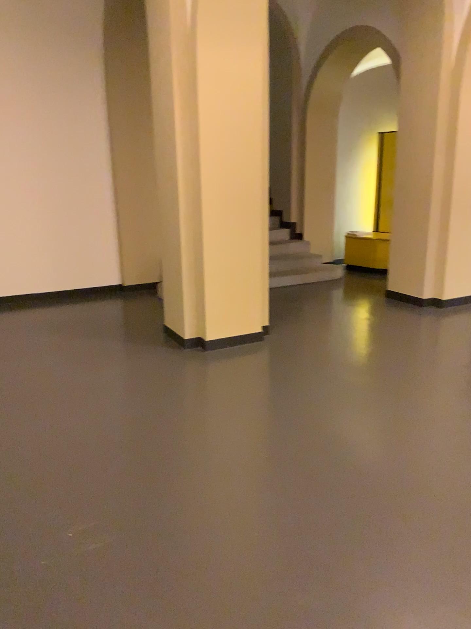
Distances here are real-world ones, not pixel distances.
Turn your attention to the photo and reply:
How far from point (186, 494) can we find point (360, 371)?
1.88m

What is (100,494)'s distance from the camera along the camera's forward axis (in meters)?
2.39

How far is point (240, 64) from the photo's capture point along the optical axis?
387 cm

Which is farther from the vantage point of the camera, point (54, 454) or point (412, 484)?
point (54, 454)

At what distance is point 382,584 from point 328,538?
29cm

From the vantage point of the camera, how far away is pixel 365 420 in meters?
3.08

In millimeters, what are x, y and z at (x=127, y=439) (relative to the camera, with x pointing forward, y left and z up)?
(2873, 588, -726)

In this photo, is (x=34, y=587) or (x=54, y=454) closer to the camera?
(x=34, y=587)

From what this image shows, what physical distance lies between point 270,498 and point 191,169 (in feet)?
8.44

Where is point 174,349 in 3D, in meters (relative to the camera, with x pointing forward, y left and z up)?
(4.34, 0.50, -0.34)

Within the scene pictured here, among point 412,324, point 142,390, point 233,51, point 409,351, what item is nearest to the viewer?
point 142,390

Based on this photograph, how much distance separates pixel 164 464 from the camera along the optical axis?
104 inches

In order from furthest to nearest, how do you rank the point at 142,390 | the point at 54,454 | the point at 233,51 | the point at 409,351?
the point at 409,351, the point at 233,51, the point at 142,390, the point at 54,454

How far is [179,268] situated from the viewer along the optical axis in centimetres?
435

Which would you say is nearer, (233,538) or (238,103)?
(233,538)

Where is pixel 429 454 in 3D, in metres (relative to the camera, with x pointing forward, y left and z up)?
(2.69, -1.01, -0.76)

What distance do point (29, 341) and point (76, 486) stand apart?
2.48 meters

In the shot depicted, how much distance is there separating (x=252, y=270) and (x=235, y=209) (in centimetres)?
54

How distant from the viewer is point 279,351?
428cm

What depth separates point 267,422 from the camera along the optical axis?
121 inches

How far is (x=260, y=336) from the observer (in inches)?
181

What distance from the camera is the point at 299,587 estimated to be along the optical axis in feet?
6.06

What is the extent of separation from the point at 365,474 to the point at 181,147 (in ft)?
8.93
